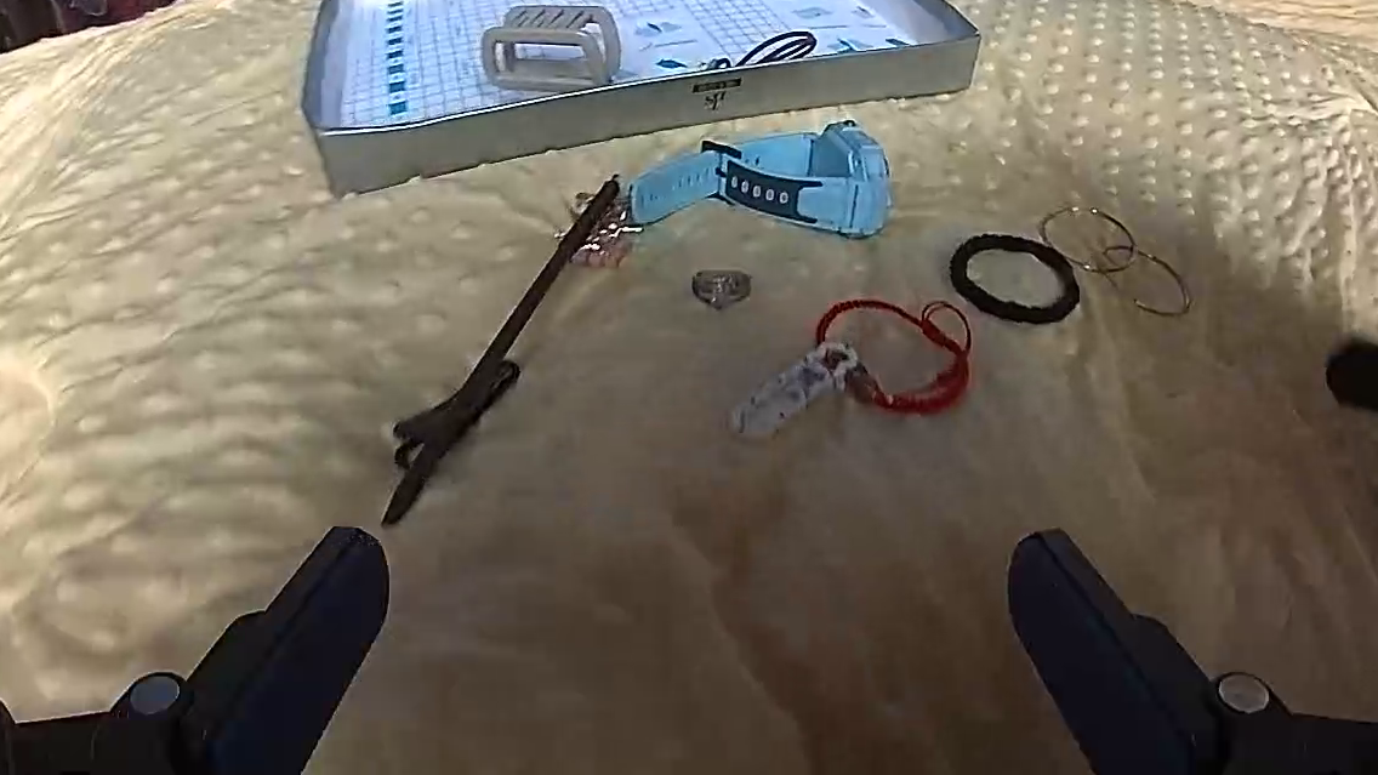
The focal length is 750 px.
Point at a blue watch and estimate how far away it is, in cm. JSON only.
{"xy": [785, 183], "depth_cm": 29.6}
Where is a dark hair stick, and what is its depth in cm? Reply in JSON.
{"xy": [500, 347], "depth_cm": 23.4}
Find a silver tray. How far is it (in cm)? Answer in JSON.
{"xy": [421, 165], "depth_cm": 30.5}
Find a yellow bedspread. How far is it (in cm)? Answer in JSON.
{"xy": [106, 256], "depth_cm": 23.2}
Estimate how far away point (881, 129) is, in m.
0.363
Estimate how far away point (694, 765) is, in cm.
12.2
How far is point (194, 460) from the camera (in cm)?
17.6
